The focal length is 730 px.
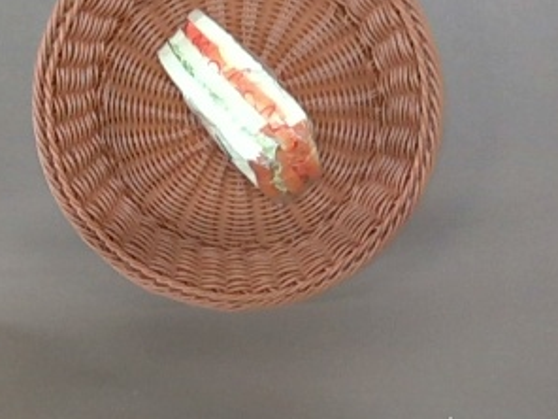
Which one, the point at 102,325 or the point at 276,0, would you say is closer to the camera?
the point at 276,0

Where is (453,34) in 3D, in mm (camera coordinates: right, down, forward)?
(133, -133, 567)

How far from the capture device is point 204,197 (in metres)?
0.580

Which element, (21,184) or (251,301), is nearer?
(251,301)

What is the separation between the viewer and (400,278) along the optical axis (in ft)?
1.989

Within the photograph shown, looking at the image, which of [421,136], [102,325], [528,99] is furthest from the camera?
[102,325]

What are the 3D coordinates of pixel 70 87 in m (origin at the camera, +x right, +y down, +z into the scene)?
(-0.153, -0.089, 0.539)

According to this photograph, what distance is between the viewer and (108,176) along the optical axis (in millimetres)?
572

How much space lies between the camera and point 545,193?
0.592m

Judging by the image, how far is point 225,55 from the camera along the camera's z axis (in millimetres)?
503

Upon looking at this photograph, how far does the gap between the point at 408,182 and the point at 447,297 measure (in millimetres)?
128

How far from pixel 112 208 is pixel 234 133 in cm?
14.8

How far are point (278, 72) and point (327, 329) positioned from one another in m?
0.216

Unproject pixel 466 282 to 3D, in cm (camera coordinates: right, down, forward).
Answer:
(15.5, 6.1, 60.7)

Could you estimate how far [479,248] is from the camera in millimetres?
601

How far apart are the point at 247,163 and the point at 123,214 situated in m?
0.151

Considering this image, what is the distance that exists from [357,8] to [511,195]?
7.66 inches

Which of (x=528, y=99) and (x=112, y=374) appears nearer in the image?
(x=528, y=99)

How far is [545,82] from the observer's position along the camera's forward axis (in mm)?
575

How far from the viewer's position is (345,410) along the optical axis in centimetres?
63.0

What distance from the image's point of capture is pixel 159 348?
24.36 inches

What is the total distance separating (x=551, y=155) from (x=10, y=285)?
0.455 meters

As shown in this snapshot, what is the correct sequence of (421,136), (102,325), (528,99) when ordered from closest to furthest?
(421,136), (528,99), (102,325)
